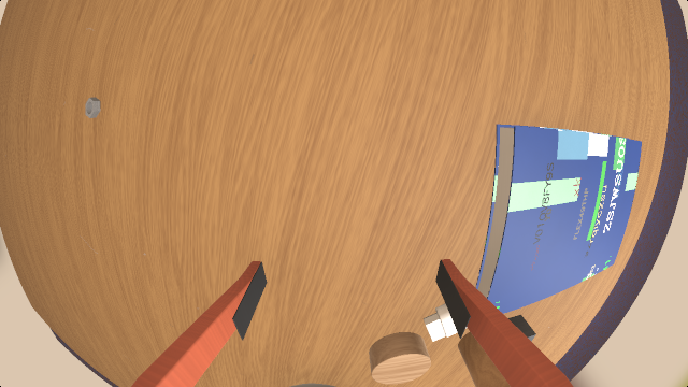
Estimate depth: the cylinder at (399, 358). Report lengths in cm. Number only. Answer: 13.7
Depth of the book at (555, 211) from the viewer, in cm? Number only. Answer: 11.2
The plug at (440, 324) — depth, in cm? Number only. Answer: 14.0
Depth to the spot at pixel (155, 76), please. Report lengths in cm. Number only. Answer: 10.1
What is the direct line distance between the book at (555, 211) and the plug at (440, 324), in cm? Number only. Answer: 10.5
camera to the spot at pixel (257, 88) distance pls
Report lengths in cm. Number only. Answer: 10.7
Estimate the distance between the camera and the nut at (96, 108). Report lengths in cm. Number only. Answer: 9.8
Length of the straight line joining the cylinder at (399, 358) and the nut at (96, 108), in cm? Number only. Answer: 27.0
